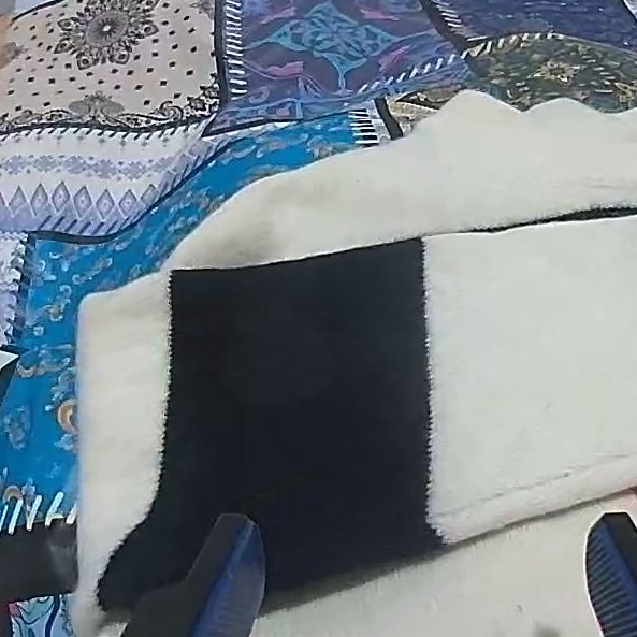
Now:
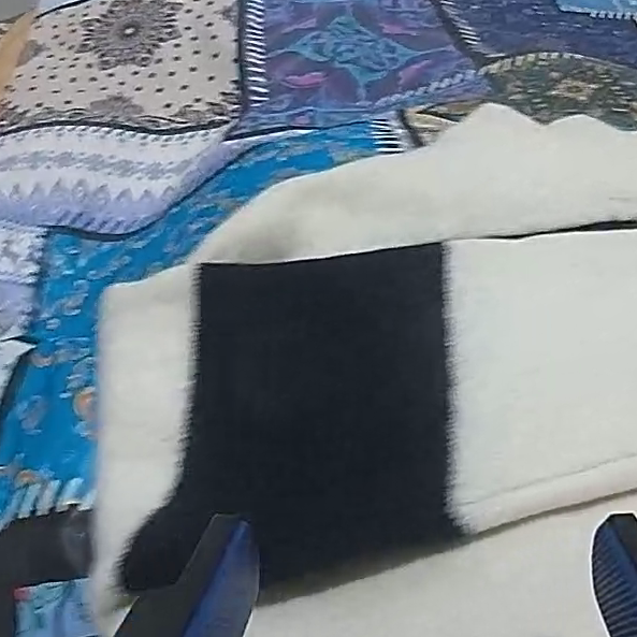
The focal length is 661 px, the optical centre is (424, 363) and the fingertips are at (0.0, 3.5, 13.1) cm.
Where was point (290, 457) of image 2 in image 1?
[268, 469]
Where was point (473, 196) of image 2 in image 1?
[452, 188]
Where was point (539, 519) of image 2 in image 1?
[525, 525]
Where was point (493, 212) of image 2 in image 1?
[472, 204]
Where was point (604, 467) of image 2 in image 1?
[589, 471]
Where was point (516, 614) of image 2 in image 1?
[506, 621]
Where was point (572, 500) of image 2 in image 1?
[557, 504]
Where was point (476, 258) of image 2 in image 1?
[456, 253]
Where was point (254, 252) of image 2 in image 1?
[226, 257]
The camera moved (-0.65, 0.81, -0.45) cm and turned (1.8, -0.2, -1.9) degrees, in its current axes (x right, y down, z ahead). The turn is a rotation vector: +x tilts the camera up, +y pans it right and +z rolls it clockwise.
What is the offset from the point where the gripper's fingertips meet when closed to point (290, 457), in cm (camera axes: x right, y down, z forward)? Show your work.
Match in image 1: (268, 469)
Lens distortion: small
Corrected for the turn = (268, 469) rotated by (-1.8, 0.2, 1.9) degrees = (266, 485)
Parallax in y = 485 - 457 = 28 px
Pixels from centre = 485 - 363 = 122 px
Depth = (focal length * move down - pixels from centre * move ahead) / parallax = (661 * 0.81 - 122 * (-0.45)) / 28 = (535.41 - (-54.9)) / 28 = 590.31 / 28 = 21.1 cm
Right of the camera: about -4.4 cm
Down from the camera: about 3.1 cm
From the fingertips = (right, down, depth) - fingertips = (-4.4, 3.1, 21.1) - (0.0, 3.5, 13.1) = (-4.4, -0.4, 8.0) cm
Between the fingers? no
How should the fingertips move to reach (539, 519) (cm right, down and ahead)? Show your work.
Match in image 1: (525, 525)
Lens distortion: small
Corrected for the turn = (525, 525) rotated by (-1.8, 0.2, 1.9) degrees = (522, 551)
Parallax in y = 551 - 519 = 32 px
Pixels from centre = 551 - 363 = 188 px
Depth = (focal length * move down - pixels from centre * move ahead) / parallax = (661 * 0.81 - 188 * (-0.45)) / 32 = (535.41 - (-84.6)) / 32 = 620.01 / 32 = 19.4 cm
Right of the camera: about 3.5 cm
Down from the camera: about 4.7 cm
From the fingertips = (right, down, depth) - fingertips = (3.5, 4.7, 19.4) - (0.0, 3.5, 13.1) = (3.5, 1.2, 6.3) cm
Between the fingers? no
